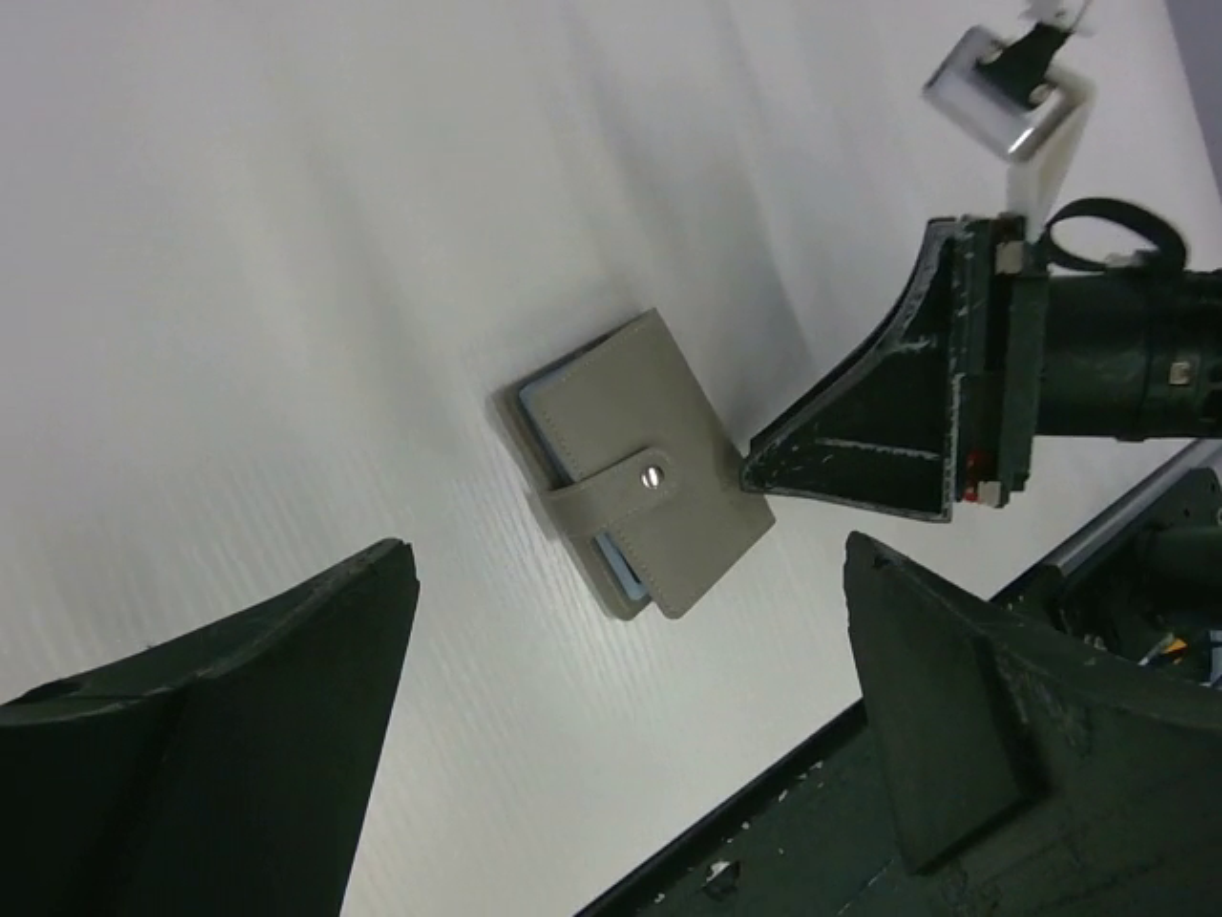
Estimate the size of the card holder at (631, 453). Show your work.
Physical span ≈ 10.8 cm
Edge pixels: (571, 357), (705, 593)
Span in pixels = √((705 − 571)² + (593 − 357)²) = 271 px
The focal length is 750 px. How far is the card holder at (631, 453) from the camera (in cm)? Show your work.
Distance from the camera = focal length × physical span / span in pixels = 750 × 10.8 / 271 = 29.9 cm
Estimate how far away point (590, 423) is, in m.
0.286
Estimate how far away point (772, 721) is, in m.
0.335
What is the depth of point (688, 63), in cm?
34.0
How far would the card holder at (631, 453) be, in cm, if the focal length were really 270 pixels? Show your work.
Distance from the camera = focal length × physical span / span in pixels = 270 × 10.8 / 271 = 10.8 cm
